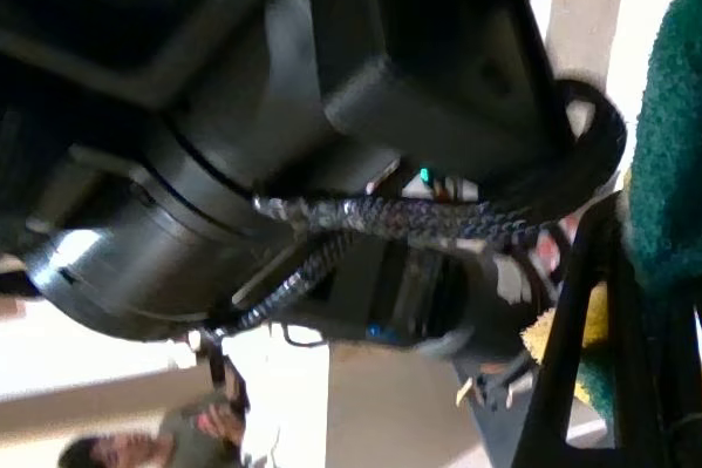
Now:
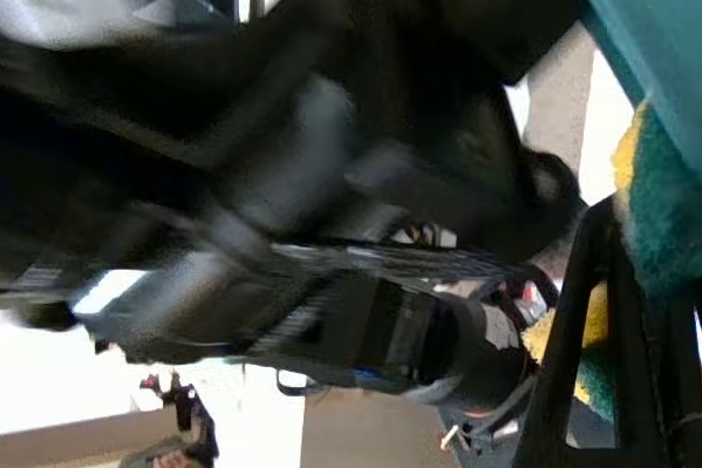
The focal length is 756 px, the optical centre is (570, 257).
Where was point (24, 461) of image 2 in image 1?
[69, 415]
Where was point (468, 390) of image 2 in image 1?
[481, 343]
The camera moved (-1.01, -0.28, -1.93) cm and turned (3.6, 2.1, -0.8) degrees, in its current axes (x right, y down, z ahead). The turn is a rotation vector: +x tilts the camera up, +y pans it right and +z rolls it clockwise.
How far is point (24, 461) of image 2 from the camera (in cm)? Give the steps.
Match in image 1: (69, 415)
Lens distortion: too large to triangulate
Estimated depth ≈ 300.7 cm
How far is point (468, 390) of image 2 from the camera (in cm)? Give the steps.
Match in image 1: (481, 343)
Lens distortion: small
With the camera's turn undone = (481, 343) rotated by (-3.6, -2.1, 0.8) degrees = (450, 391)
Shift in x = 450 − 468 = -18 px
Pixels from centre = 450 − 570 = -120 px
Depth = (focal length × move right − pixels from centre × move ahead) / shift = (756 × (-1.01) − (-120) × (-1.93)) / (-18) = (-763.56 − 231.6) / (-18) = -995.16 / (-18) = 55.3 cm
